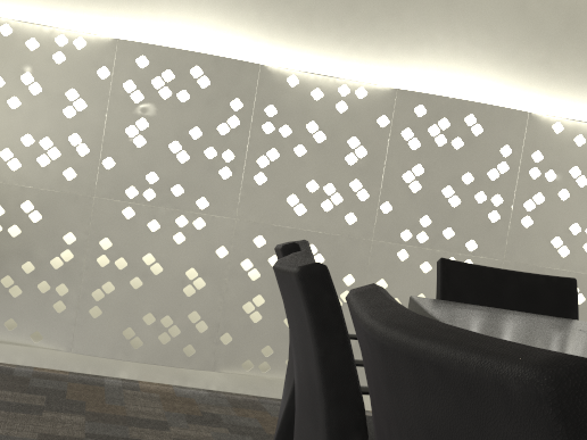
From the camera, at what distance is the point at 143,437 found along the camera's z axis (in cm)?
332

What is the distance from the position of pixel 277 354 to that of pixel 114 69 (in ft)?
4.49

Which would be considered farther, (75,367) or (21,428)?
(75,367)

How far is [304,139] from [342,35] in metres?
0.51

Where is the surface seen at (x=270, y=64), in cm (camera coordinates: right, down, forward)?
(-10, -67, 437)

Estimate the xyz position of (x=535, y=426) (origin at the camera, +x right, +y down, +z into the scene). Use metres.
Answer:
(0.13, 0.11, 0.54)

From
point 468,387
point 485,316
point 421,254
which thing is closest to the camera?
point 468,387

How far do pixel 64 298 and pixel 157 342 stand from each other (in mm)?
427

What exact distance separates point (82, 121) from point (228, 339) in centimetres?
113

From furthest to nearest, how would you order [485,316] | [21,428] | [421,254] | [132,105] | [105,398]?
[421,254] > [132,105] > [105,398] > [21,428] > [485,316]

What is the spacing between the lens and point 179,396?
411 cm

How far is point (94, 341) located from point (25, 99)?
103 centimetres

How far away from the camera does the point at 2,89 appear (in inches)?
158

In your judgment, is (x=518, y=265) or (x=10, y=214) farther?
(x=518, y=265)

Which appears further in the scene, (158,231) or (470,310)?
(158,231)

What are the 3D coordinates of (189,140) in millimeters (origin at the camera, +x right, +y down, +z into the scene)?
(-432, -329, 4176)

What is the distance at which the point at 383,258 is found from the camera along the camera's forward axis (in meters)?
4.36

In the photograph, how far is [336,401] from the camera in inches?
46.7

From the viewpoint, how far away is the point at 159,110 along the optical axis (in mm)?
4139

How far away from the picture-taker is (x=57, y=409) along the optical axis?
3.49 meters

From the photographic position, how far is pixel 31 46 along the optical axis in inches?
164

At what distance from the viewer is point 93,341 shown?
13.5 ft

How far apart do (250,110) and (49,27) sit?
89 centimetres
